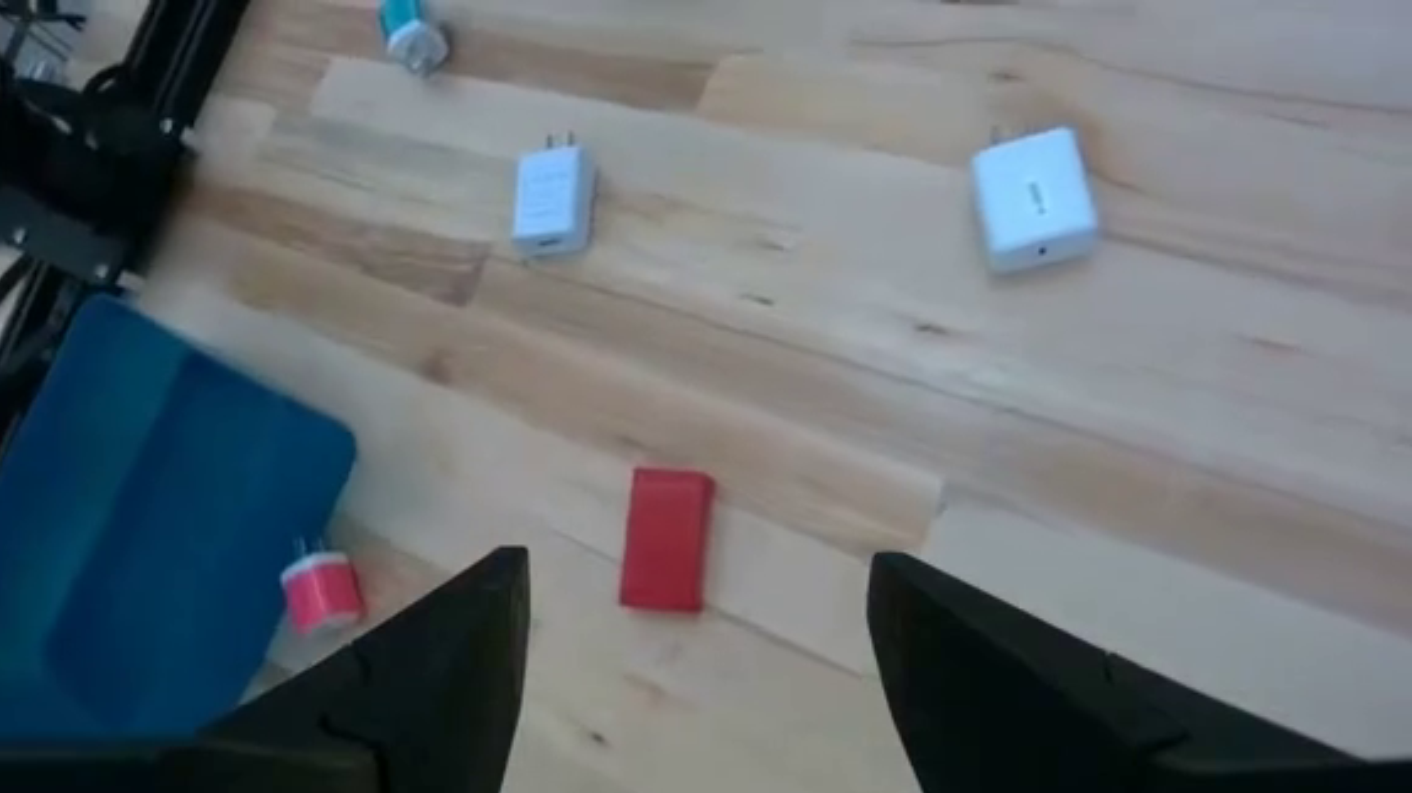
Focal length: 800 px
1. The red block at pixel (671, 492) length (m)? No need to be exact. Answer in JSON.
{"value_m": 0.06}
2. How wide do my fingers need to spread to hold the red block at pixel (671, 492) (m)? No need to be exact. Answer in JSON.
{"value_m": 0.04}
